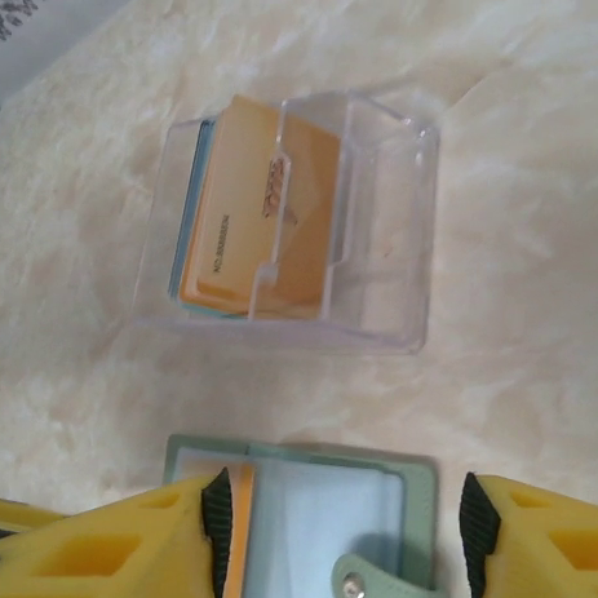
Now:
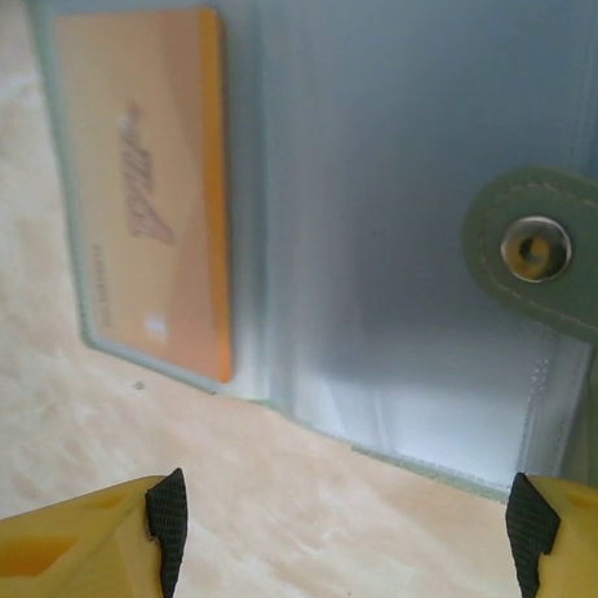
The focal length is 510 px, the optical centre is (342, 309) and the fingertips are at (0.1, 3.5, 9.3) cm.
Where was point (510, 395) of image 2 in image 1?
out of view
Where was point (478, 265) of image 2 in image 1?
[335, 589]
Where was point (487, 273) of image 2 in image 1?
[337, 596]
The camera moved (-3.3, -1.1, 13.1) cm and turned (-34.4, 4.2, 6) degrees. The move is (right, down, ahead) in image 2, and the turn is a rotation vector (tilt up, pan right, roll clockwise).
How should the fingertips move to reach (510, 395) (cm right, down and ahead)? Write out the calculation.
Same point in image 1: out of view, so can't triangulate
Estimated depth ≈ 9.8 cm
Right of the camera = (x - centre x) × depth / focal length = (510 - 342) × 9.8 / 510 = 3.2 cm
Down from the camera = (y - centre y) × depth / focal length = (395 - 309) × 9.8 / 510 = 1.7 cm
Offset = (right, down, depth) - fingertips = (3.2, 1.7, 9.8) - (0.1, 3.5, 9.3) = (3.1, -1.8, 0.5) cm
Would the fingertips close on that exact spot? maybe
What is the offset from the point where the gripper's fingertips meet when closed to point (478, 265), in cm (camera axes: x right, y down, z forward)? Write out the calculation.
Same point in image 1: (335, 589)
Lens distortion: small
With the camera's turn undone = (335, 589) rotated by (34.4, -4.2, -6) degrees = (310, 260)
Shift in x = 310 - 478 = -168 px
Pixels from centre = 310 - 342 = -32 px
Depth = (focal length × move right - pixels from centre × move ahead) / shift = (510 × (-3.3) - (-32) × 13.1) / (-168) = (-1683 - (-419.2)) / (-168) = -1263.8 / (-168) = 7.5 cm
Right of the camera = (x - centre x) × depth / focal length = (478 - 342) × 7.5 / 510 = 2.0 cm
Down from the camera = (y - centre y) × depth / focal length = (265 - 309) × 7.5 / 510 = -0.6 cm
Offset = (right, down, depth) - fingertips = (2.0, -0.6, 7.5) - (0.1, 3.5, 9.3) = (1.9, -4.1, -1.8) cm
Would the fingertips close on that exact spot? no
